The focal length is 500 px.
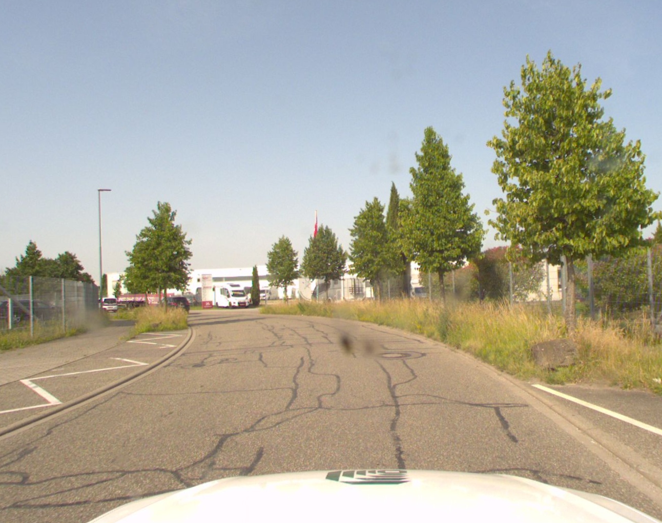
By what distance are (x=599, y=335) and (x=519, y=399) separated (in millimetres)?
2972

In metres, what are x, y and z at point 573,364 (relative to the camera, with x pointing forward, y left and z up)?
(7.61, -3.85, -1.61)

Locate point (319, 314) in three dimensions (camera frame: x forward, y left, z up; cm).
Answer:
(2947, 60, -311)

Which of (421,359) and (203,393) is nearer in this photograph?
(203,393)

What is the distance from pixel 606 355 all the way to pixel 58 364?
36.4 feet

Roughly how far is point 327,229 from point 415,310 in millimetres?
13922

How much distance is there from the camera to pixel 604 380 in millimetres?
6658

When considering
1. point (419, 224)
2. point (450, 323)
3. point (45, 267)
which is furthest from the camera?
point (45, 267)

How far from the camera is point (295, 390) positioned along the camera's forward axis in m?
7.38

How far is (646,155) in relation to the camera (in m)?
7.51

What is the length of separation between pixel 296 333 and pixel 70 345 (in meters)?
6.89

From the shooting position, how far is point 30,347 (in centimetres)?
1507

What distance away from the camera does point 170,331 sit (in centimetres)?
2071

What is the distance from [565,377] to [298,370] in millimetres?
4556

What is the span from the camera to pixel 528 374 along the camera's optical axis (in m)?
7.47

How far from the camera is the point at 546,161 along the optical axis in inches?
344

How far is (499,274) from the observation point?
1825 cm

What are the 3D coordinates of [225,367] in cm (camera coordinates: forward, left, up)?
(1002, 208, -211)

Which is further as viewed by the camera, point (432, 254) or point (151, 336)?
point (151, 336)

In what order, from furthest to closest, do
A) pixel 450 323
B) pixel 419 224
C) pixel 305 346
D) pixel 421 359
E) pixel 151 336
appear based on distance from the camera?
1. pixel 151 336
2. pixel 419 224
3. pixel 305 346
4. pixel 450 323
5. pixel 421 359

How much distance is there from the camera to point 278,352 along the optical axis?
11.9 metres

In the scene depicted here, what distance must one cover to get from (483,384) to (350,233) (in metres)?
17.3
